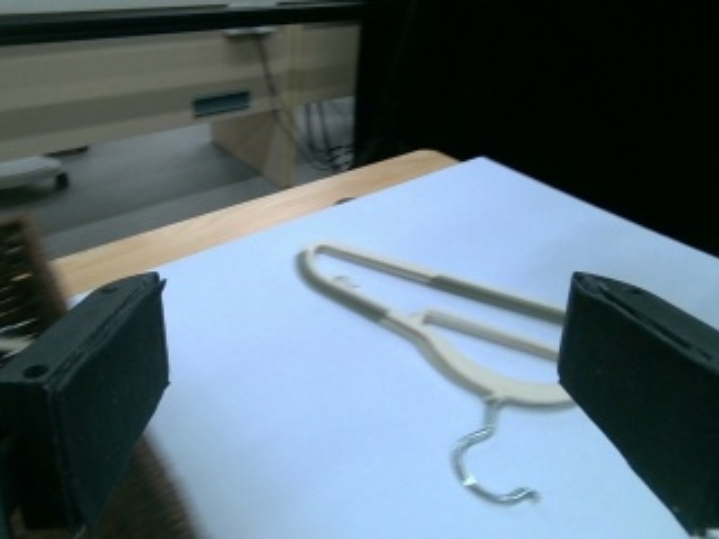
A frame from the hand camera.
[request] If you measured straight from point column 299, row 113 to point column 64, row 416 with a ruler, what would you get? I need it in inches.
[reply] 79.3 inches
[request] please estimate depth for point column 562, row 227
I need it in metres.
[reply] 0.609 metres
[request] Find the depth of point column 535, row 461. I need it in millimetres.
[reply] 337 millimetres
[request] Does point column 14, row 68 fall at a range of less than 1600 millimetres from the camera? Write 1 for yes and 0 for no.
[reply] 1
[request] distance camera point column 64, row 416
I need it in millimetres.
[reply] 59 millimetres
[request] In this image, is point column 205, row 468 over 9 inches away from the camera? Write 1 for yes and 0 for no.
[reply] 1
